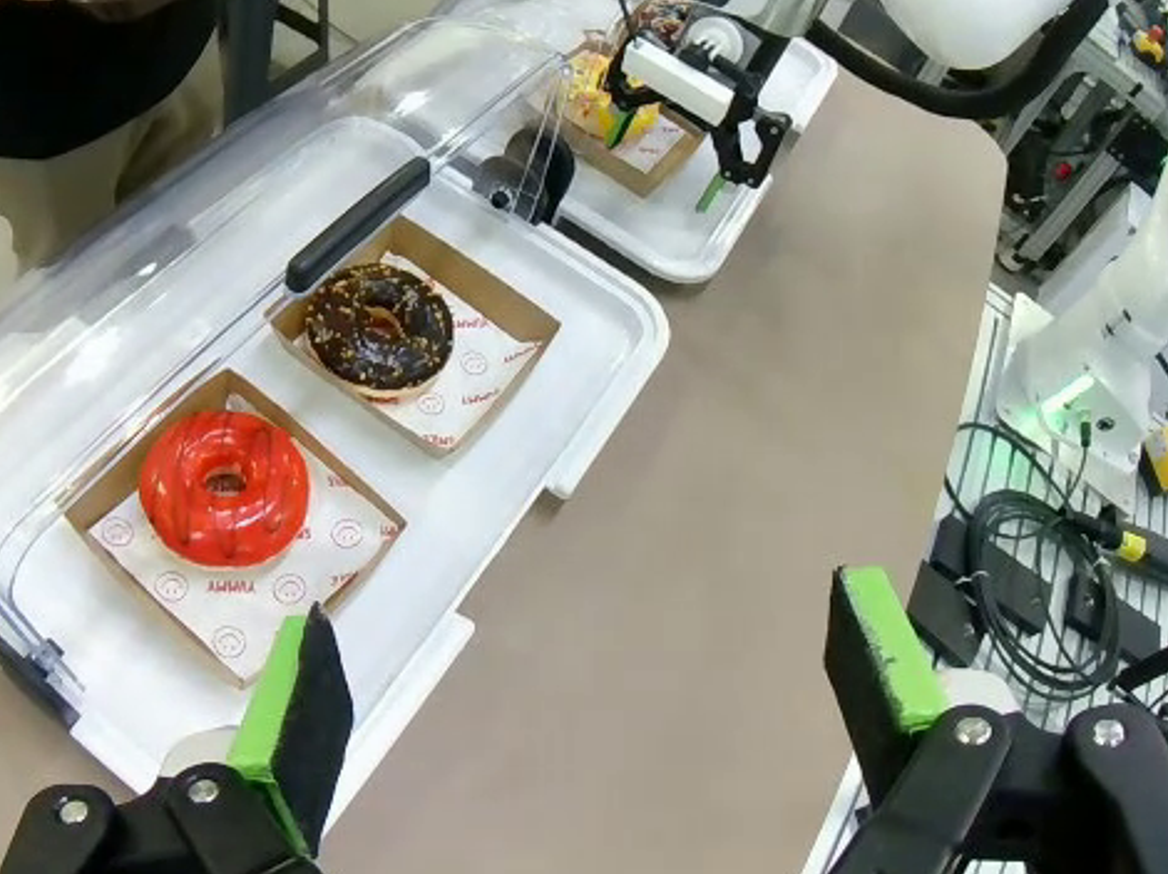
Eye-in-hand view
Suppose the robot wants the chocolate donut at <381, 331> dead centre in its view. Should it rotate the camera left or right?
Left.
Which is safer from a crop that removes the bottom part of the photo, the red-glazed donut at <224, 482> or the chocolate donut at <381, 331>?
The chocolate donut.
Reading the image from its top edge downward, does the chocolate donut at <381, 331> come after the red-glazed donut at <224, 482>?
No.
